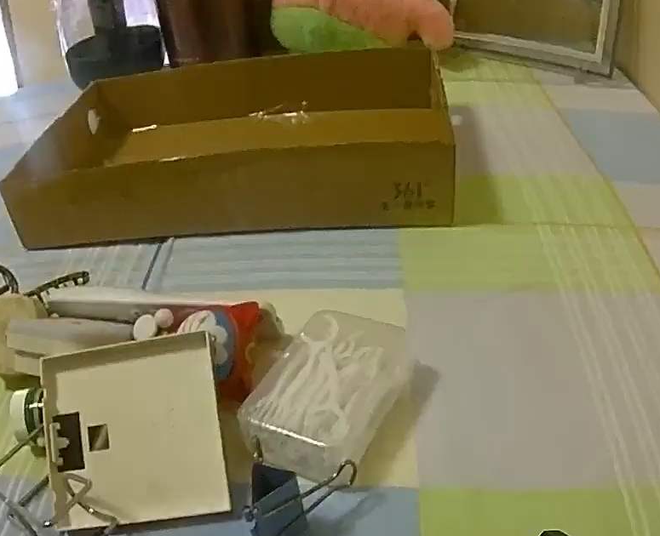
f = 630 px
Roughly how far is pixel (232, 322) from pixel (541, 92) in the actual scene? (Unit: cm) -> Somewhere around 47cm.
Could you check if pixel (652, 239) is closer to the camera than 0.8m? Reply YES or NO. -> YES
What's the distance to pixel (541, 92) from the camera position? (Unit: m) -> The camera is 0.64m from pixel (541, 92).
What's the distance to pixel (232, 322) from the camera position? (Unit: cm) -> Somewhere near 32cm.
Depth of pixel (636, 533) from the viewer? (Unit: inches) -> 10in from the camera.
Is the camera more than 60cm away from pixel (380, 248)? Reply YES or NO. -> NO
